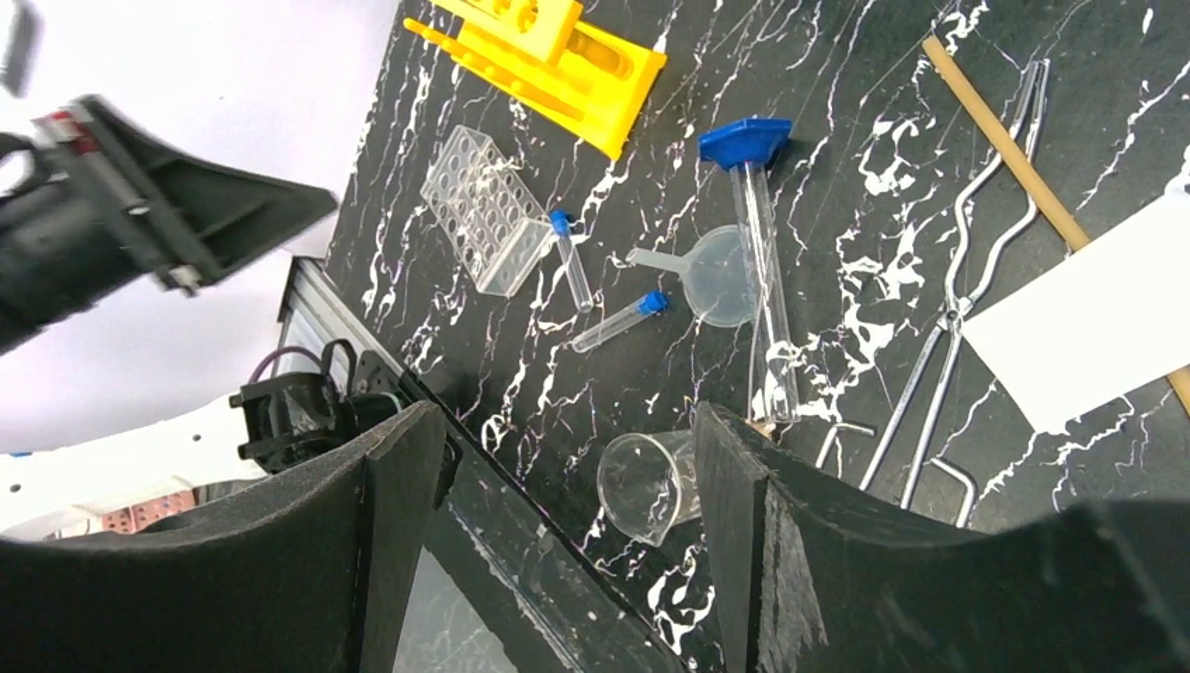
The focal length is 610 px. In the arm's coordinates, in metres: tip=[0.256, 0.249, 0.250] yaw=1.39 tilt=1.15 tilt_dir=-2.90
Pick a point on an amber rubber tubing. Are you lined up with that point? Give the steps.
Amber rubber tubing: pixel (956, 80)
Where the gripper would land if lowered straight down: (874, 408)
Offset right in the image ~ 0.053 m
Offset up in the image ~ 0.160 m
Image right, in the arm's axes = (cos(yaw), sin(yaw)) = (cos(1.39), sin(1.39)) = (0.180, 0.984)
Image up, in the arm's axes = (-sin(yaw), cos(yaw)) = (-0.984, 0.180)
Move = offset right * image right + offset up * image up = 0.053 * (0.180, 0.984) + 0.160 * (-0.984, 0.180) = (-0.148, 0.081) m
Target = tip + move = (0.256, 0.249) + (-0.148, 0.081) = (0.108, 0.330) m
Distance to move = sqrt((-0.148)**2 + 0.081**2) = 0.169 m
Lined up (within 0.02 m)? 0.169 >= 0.02, so no
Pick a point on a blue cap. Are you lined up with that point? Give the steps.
Blue cap: pixel (750, 139)
Where the gripper would land if lowered straight down: (874, 408)
Offset right in the image ~ -0.041 m
Offset up in the image ~ 0.148 m
Image right, in the arm's axes = (cos(yaw), sin(yaw)) = (cos(1.39), sin(1.39)) = (0.180, 0.984)
Image up, in the arm's axes = (-sin(yaw), cos(yaw)) = (-0.984, 0.180)
Move = offset right * image right + offset up * image up = -0.041 * (0.180, 0.984) + 0.148 * (-0.984, 0.180) = (-0.153, -0.014) m
Target = tip + move = (0.256, 0.249) + (-0.153, -0.014) = (0.103, 0.235) m
Distance to move = sqrt((-0.153)**2 + (-0.014)**2) = 0.154 m
Lined up (within 0.02 m)? 0.154 >= 0.02, so no
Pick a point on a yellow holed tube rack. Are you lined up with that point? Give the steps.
Yellow holed tube rack: pixel (584, 90)
Where the gripper would land if lowered straight down: (874, 408)
Offset right in the image ~ -0.184 m
Offset up in the image ~ 0.239 m
Image right, in the arm's axes = (cos(yaw), sin(yaw)) = (cos(1.39), sin(1.39)) = (0.180, 0.984)
Image up, in the arm's axes = (-sin(yaw), cos(yaw)) = (-0.984, 0.180)
Move = offset right * image right + offset up * image up = -0.184 * (0.180, 0.984) + 0.239 * (-0.984, 0.180) = (-0.268, -0.138) m
Target = tip + move = (0.256, 0.249) + (-0.268, -0.138) = (-0.012, 0.111) m
Distance to move = sqrt((-0.268)**2 + (-0.138)**2) = 0.301 m
Lined up (within 0.02 m)? 0.301 >= 0.02, so no
